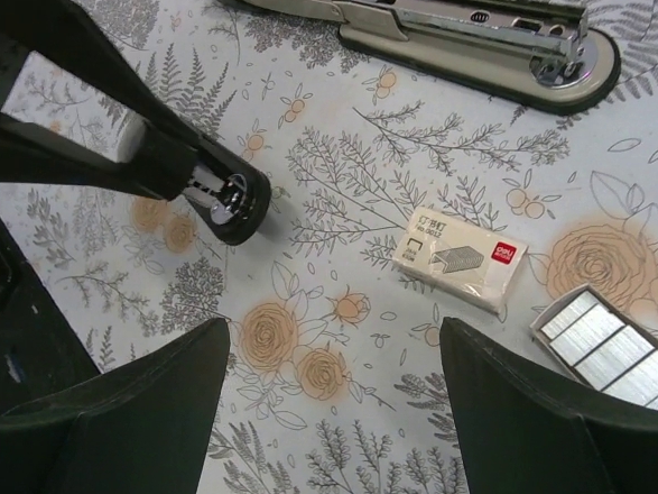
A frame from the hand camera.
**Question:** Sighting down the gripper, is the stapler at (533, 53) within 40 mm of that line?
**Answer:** No

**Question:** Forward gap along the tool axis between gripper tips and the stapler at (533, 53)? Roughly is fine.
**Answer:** ~0.12 m

